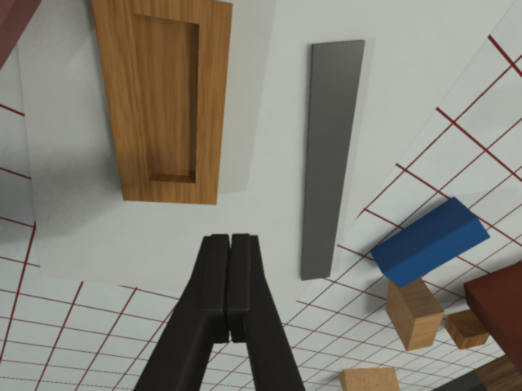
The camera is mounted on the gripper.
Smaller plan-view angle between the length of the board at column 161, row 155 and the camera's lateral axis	81°
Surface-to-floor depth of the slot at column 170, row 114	0.008 metres
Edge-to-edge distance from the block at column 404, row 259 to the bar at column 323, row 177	0.034 metres
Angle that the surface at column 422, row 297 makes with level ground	90°
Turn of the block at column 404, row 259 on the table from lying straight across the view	45°
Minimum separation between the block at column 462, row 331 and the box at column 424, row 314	0.068 metres
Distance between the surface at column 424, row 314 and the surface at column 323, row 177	0.157 metres
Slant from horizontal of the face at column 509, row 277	90°
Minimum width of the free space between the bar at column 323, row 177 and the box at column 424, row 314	0.064 metres
